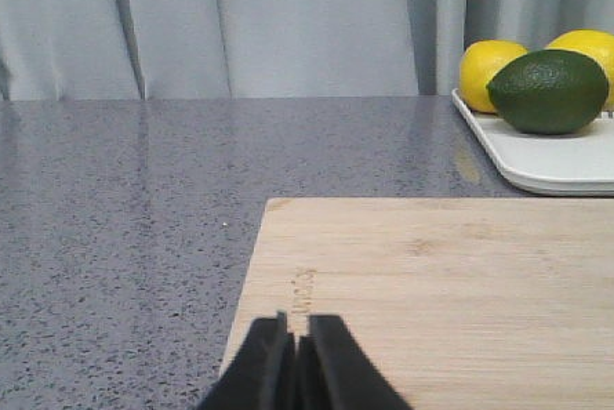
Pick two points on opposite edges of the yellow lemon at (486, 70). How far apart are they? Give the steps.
Actual size ~ 6.2 cm
Edges: (468, 105), (502, 40)
Size in the image = sqrt((502 - 468)**2 + (105 - 40)**2) = 73 px
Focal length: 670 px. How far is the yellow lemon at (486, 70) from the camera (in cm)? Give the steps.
Depth = focal length * actual size / size in the image = 670 * 6.2 / 73 = 56.9 cm
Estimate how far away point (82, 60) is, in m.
0.671
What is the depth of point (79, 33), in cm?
66.0
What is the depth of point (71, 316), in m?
0.304
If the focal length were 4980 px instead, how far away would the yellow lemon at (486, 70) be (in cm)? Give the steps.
Depth = focal length * actual size / size in the image = 4980 * 6.2 / 73 = 423.0 cm
